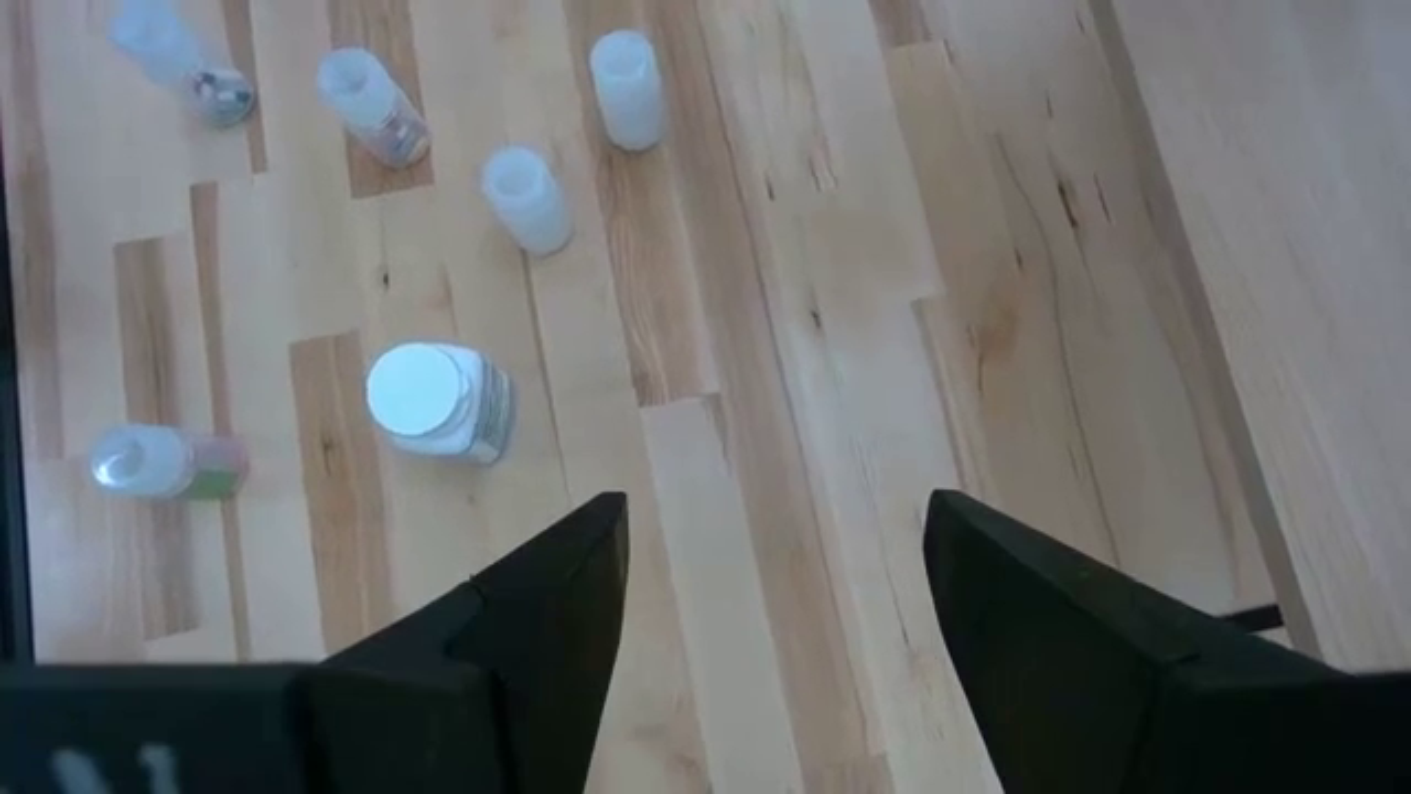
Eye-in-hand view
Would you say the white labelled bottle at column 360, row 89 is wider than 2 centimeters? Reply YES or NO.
YES
